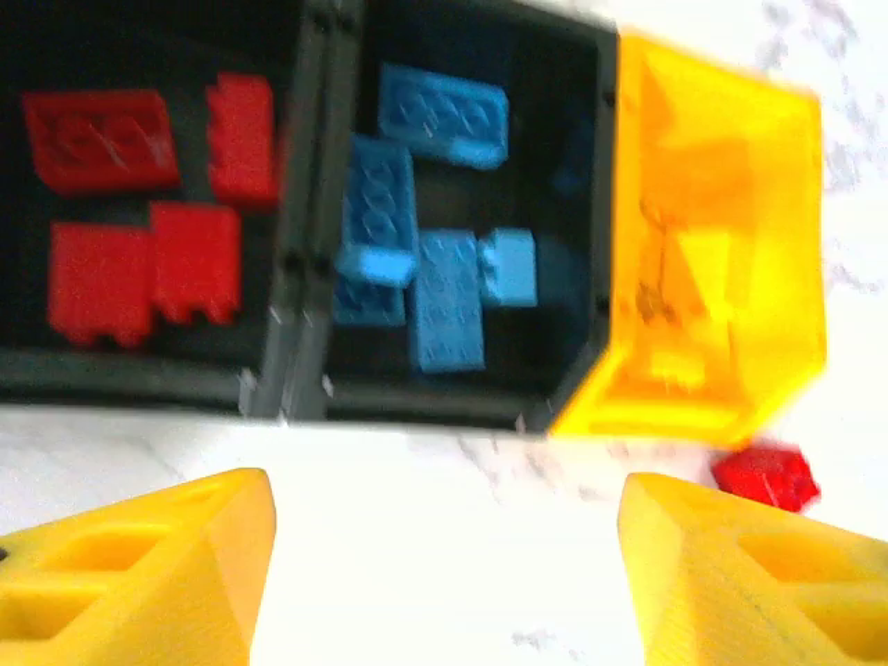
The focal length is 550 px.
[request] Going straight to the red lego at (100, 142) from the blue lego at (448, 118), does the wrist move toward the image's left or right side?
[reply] left
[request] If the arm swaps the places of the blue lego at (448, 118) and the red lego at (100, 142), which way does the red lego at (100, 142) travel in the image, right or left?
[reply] right
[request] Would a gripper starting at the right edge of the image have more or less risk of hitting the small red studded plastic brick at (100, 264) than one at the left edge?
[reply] less
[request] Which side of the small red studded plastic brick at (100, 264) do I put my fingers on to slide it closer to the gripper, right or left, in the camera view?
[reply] left
